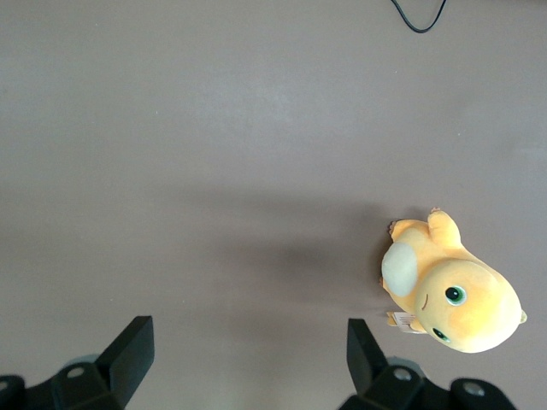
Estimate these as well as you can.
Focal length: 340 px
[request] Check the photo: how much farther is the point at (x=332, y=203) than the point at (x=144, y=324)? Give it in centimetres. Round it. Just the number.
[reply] 45
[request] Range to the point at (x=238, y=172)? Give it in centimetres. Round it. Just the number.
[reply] 57
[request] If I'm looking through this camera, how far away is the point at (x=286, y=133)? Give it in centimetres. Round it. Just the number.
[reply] 55
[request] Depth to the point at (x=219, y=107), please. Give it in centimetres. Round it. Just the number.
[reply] 54
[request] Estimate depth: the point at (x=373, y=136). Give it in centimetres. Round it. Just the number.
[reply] 55
